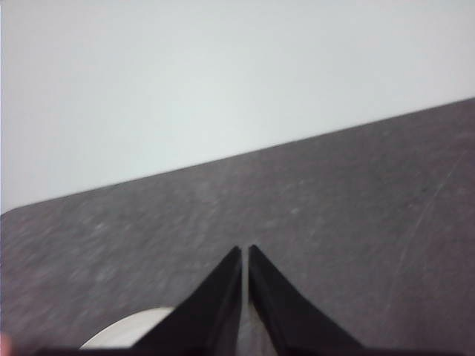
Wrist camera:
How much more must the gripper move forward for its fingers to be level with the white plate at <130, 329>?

~203 mm

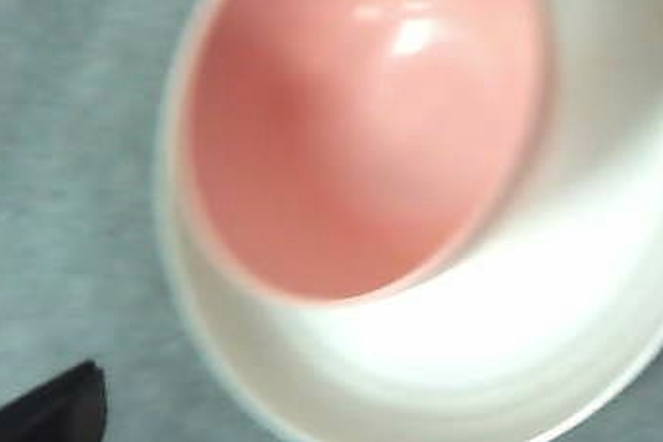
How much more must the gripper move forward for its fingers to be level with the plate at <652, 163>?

~127 mm

